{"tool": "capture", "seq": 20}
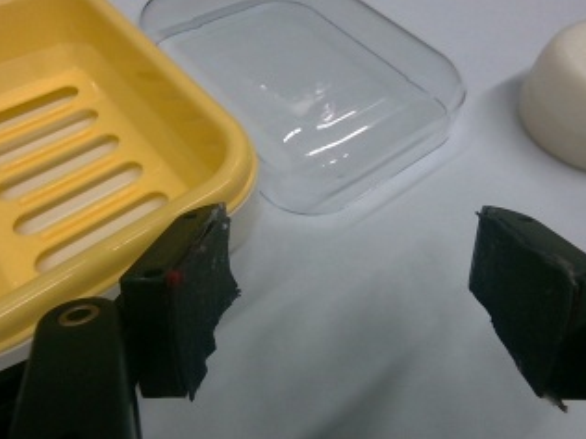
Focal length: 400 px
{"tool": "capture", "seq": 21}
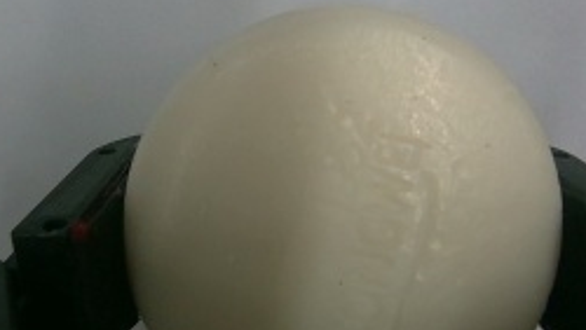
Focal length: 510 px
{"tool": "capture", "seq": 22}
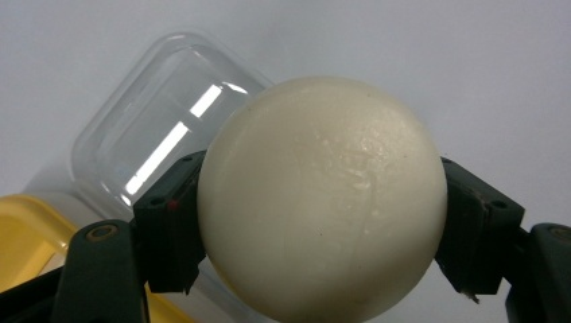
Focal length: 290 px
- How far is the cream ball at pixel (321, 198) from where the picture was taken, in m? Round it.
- 0.07 meters.
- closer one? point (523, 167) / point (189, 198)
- Point (189, 198).
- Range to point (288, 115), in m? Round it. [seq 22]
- 0.07 meters.
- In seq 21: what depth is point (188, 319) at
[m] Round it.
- 0.07 meters.
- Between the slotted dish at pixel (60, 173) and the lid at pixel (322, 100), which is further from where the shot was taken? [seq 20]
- The lid.
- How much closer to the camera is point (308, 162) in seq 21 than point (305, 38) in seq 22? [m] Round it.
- 0.09 meters.
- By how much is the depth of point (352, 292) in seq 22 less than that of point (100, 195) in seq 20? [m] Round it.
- 0.07 meters.
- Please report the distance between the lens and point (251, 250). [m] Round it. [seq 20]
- 0.14 meters.
